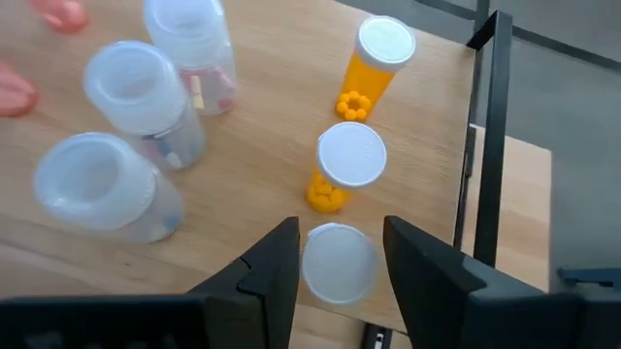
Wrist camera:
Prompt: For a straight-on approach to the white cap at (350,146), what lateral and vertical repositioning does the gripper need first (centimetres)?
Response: 0.2 to the right; 2.4 up

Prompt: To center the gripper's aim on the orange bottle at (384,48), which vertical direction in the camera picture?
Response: up

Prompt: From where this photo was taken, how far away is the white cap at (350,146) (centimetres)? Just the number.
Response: 11.8

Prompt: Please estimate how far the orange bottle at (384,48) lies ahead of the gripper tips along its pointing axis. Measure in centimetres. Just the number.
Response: 5.0

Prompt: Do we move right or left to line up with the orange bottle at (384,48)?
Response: right

